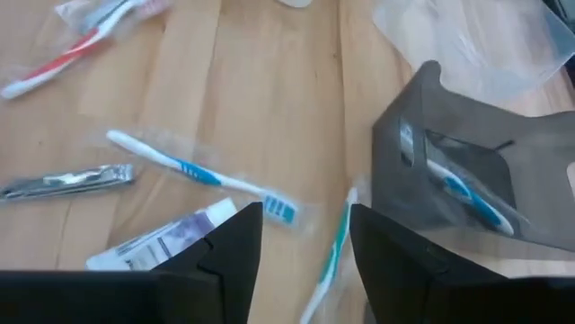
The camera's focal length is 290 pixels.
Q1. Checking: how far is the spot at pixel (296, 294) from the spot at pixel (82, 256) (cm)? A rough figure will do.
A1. approximately 15cm

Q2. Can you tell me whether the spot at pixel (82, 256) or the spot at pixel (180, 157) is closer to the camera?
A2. the spot at pixel (82, 256)

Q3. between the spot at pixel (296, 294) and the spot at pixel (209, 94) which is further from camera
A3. the spot at pixel (209, 94)

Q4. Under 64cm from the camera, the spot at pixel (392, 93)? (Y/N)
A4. Y

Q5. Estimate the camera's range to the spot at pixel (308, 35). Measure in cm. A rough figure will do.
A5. approximately 32cm

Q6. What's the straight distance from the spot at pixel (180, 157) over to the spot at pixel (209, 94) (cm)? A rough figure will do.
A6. approximately 7cm

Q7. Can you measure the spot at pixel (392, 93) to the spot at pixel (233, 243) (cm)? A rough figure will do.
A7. approximately 30cm

